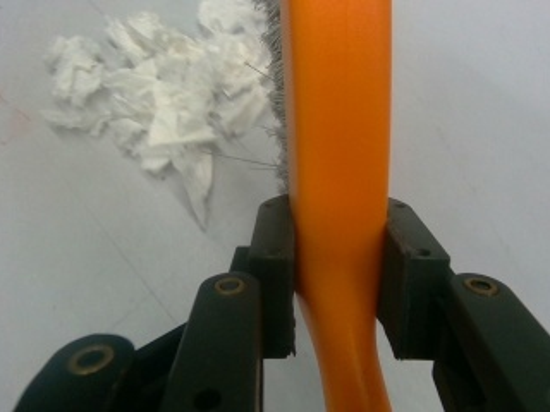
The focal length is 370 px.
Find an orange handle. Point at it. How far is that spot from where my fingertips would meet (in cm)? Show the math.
Where the fingertips would meet: at (327, 234), depth ≈ 11.2 cm
Orange handle: at (336, 31), depth ≈ 7.7 cm
Forward = object depth − fingertip depth = 7.7 − 11.2 = -3.5 cm
Right of the fingertips ≈ -0.1 cm
Down from the fingertips ≈ -4.5 cm
Total distance = √(forward² + right² + down²) = √((-3.5)² + (-0.1)² + (-4.5)²) = 5.7 cm
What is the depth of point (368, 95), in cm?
8.0
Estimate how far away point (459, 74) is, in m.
0.226
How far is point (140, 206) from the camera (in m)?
0.216
